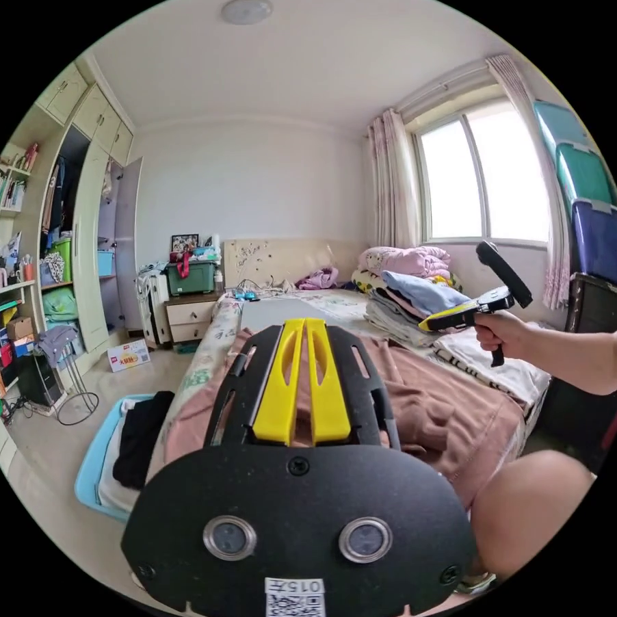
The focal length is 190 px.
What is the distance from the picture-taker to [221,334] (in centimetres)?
77.4

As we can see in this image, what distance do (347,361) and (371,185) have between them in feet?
9.29

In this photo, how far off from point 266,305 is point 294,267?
1.05 m

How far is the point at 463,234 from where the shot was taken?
1469mm

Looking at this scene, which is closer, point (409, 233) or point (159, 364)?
point (159, 364)

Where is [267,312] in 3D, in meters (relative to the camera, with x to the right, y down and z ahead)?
(-0.230, 0.024, 1.066)

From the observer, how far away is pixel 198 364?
0.51 m

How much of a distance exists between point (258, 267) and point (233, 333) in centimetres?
142.6

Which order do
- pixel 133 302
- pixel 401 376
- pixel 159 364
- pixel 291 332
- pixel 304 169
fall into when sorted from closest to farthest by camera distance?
pixel 291 332 → pixel 401 376 → pixel 159 364 → pixel 133 302 → pixel 304 169

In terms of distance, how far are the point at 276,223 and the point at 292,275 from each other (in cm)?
65.1

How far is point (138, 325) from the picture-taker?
5.821 feet

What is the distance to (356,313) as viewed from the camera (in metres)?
1.03

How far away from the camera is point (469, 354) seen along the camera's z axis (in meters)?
0.44

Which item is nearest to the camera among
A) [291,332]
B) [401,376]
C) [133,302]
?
[291,332]

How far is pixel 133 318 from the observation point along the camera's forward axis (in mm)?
1736

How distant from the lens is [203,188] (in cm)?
174.2

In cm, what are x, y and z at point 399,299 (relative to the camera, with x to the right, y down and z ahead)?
(38.4, -3.8, 75.5)

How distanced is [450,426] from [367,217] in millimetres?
2704

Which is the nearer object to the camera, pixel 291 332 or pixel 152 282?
pixel 291 332

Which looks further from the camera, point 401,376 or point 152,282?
point 152,282

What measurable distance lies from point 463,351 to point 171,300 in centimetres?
204.4

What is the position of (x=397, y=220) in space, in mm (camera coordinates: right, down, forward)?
(1000, -994, 1911)

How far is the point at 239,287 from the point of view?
5.512 feet
